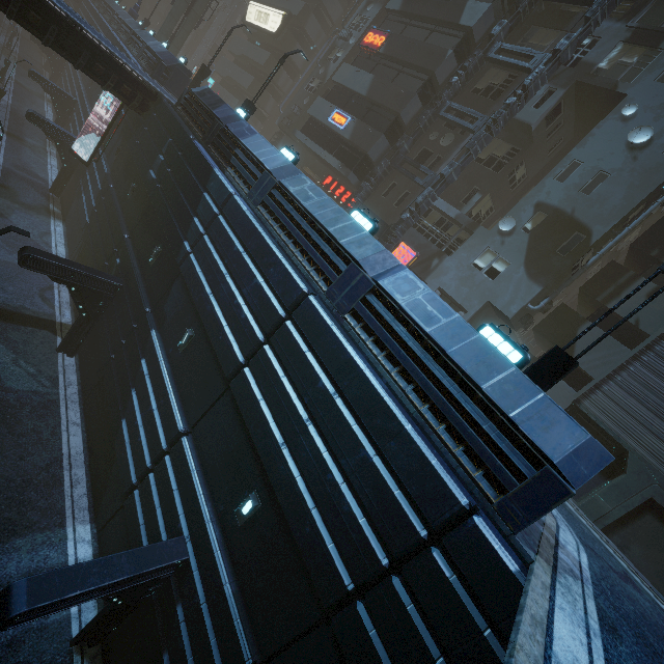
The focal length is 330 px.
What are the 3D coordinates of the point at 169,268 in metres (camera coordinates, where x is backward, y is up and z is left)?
(-13.81, 2.65, 6.76)

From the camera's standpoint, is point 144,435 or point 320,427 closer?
point 320,427

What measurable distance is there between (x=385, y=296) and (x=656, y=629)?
9713mm

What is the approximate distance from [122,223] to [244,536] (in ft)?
55.8

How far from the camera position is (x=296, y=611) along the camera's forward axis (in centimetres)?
697

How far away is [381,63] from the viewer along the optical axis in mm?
23938

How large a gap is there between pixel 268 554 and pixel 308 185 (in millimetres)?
10773

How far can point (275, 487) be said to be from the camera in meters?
7.79

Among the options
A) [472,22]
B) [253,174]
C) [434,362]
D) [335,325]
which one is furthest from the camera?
[472,22]

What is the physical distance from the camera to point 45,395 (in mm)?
14336

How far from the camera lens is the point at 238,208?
1164 cm

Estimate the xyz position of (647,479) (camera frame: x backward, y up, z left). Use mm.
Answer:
(-12195, -5431, -11605)

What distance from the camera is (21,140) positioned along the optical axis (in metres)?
29.2

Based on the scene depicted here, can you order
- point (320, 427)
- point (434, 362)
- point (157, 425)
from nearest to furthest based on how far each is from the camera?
point (434, 362)
point (320, 427)
point (157, 425)

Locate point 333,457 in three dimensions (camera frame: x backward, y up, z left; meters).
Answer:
(-7.36, -2.77, -0.03)

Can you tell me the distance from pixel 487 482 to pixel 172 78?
2972 centimetres

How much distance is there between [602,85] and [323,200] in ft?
61.5

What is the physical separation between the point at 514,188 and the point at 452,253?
23.8 ft

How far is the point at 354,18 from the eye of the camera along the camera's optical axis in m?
29.2

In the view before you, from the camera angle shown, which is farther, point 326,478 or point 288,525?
point 288,525

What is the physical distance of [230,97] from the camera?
39.9 m

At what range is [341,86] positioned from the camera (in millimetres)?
25812

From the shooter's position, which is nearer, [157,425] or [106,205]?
[157,425]
